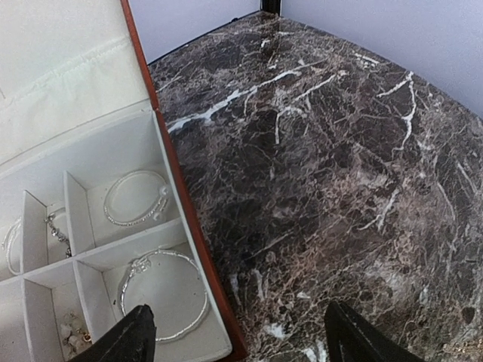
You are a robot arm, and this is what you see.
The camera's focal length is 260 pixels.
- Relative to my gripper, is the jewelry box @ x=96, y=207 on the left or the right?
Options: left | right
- left
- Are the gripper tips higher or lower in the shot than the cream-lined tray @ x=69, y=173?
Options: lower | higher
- lower
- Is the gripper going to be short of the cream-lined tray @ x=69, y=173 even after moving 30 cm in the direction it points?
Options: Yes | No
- No
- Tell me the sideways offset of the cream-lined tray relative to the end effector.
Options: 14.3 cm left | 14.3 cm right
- 14.3 cm left
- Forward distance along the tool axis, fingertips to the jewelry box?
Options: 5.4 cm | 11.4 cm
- 11.4 cm
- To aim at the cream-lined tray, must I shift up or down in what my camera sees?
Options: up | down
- up
